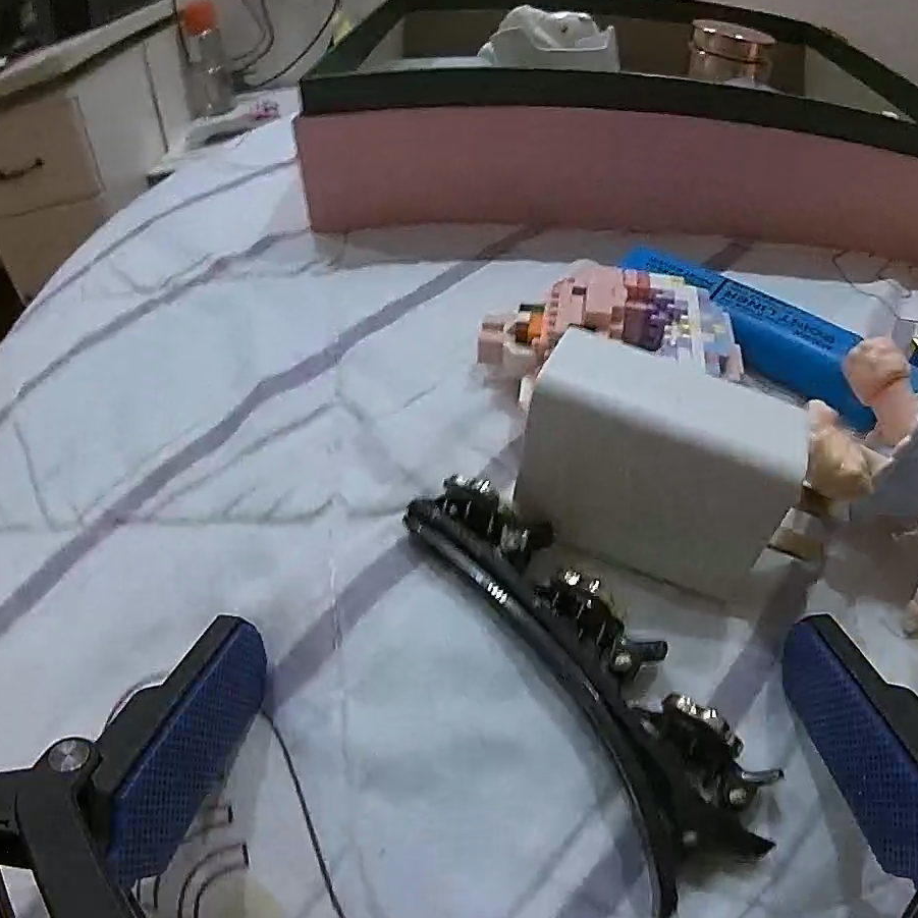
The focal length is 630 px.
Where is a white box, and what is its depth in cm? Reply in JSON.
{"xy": [655, 463], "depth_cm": 10.3}
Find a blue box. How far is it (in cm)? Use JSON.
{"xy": [778, 329], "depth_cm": 15.7}
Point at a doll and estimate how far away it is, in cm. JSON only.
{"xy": [889, 440], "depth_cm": 11.3}
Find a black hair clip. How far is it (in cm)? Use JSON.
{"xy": [585, 677], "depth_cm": 9.8}
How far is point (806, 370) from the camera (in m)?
0.154
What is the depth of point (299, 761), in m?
0.091
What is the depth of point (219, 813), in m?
0.083
